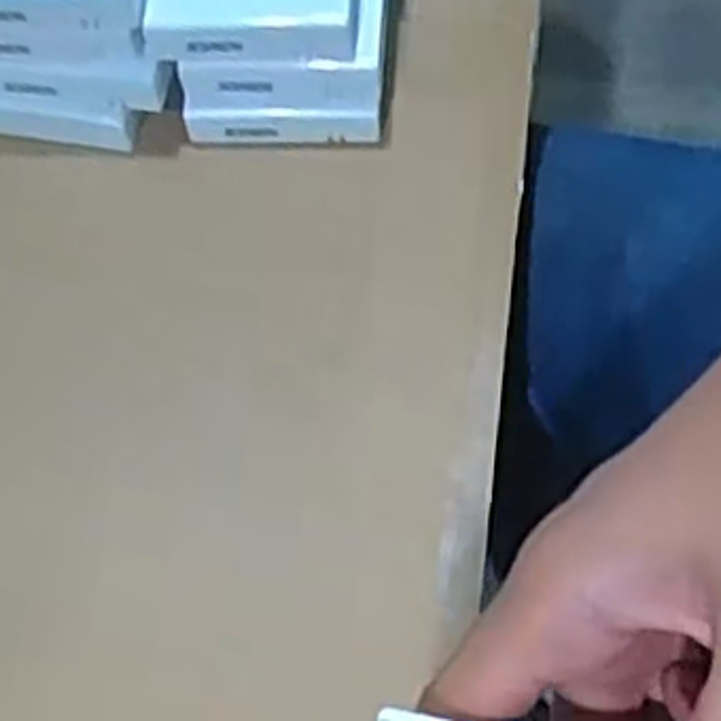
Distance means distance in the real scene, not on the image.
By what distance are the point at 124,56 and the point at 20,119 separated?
66 mm

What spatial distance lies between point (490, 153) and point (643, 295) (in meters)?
0.095

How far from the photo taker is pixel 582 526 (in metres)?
0.234

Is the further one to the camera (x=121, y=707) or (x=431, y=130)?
(x=431, y=130)

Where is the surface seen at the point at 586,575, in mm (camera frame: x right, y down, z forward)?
(44, 42, 231)

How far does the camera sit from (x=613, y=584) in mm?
230

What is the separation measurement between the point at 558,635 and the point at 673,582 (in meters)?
0.025

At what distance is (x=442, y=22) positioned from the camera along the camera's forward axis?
56.9cm

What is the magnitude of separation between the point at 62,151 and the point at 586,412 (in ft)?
0.882

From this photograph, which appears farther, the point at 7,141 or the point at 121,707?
the point at 7,141

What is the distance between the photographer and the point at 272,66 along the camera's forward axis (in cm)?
50.5

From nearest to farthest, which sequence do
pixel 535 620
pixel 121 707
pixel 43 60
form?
pixel 535 620 < pixel 121 707 < pixel 43 60

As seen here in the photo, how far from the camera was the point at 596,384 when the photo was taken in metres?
0.555

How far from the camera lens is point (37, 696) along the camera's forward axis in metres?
0.454

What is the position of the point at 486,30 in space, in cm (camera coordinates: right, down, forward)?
(6.0, -15.6, 57.3)

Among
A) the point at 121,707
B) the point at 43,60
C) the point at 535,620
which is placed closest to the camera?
the point at 535,620

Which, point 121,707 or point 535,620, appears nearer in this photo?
point 535,620

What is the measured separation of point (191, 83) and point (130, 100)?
0.092ft

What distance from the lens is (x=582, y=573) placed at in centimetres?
23.1

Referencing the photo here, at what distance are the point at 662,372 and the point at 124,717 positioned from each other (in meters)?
0.274

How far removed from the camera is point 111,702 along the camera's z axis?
1.501ft

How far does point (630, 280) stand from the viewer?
53.2 centimetres

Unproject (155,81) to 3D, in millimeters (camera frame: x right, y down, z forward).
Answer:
(-87, -118, 509)
